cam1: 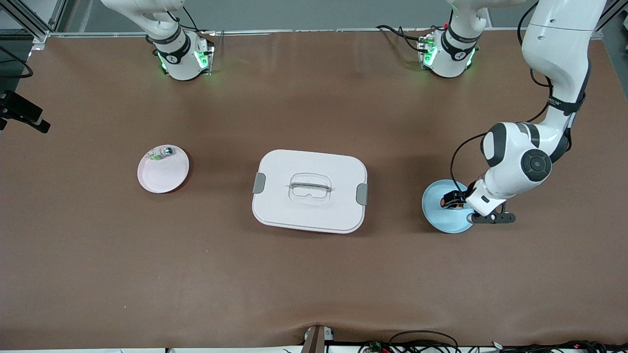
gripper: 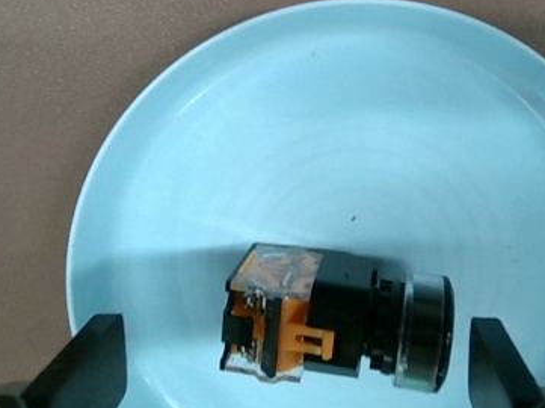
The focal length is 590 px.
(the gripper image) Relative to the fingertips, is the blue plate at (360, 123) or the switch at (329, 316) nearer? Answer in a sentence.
Relative to the fingertips, the closer of the blue plate at (360, 123) and the switch at (329, 316) is the switch.

